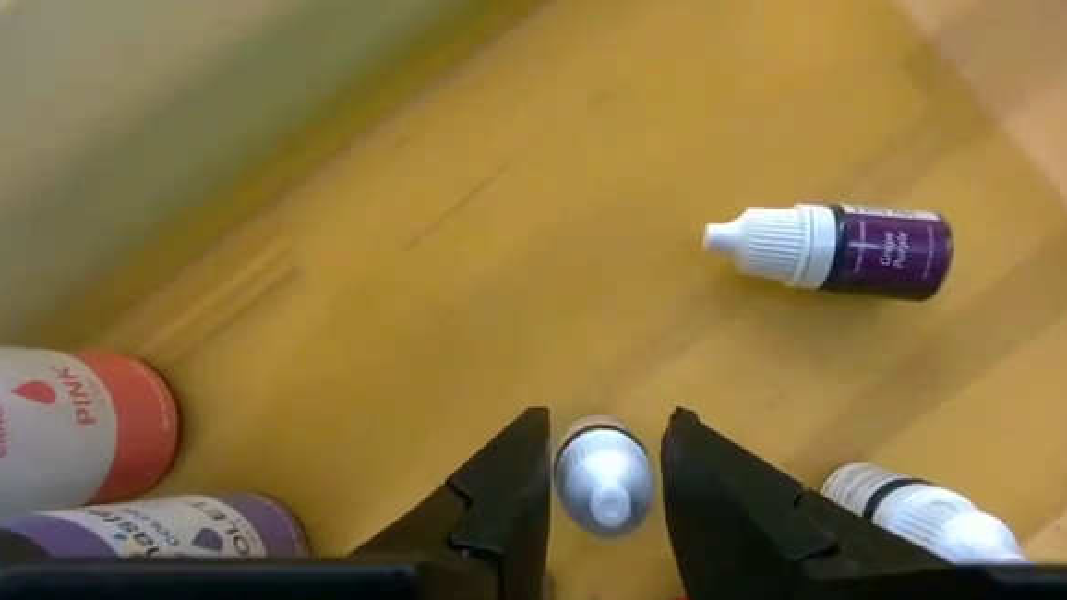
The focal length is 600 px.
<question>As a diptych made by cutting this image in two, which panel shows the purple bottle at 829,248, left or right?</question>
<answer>right</answer>
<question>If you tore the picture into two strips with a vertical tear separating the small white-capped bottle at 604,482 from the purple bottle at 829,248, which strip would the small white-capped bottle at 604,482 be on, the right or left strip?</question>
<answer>left</answer>
